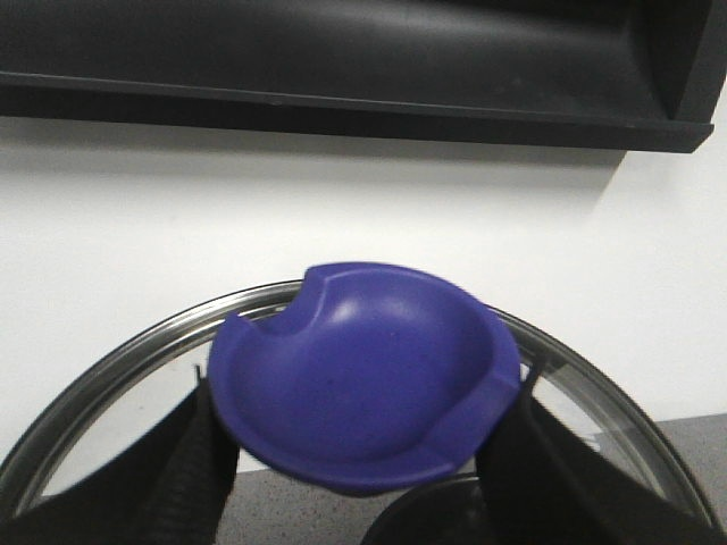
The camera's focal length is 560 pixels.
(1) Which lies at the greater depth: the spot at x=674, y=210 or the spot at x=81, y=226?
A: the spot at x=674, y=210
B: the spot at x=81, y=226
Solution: A
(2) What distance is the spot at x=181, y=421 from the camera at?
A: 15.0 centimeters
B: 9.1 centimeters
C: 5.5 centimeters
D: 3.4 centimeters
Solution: B
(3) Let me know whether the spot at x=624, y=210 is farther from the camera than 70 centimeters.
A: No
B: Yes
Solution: A
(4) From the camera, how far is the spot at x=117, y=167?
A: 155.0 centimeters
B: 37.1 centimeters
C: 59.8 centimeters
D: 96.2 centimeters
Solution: B
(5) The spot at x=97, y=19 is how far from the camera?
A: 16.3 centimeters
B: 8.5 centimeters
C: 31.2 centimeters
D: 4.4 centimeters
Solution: C
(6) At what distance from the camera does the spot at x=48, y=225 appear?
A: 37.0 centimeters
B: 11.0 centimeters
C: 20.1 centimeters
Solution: A
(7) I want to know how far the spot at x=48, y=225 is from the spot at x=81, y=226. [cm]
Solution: 1.9 centimeters
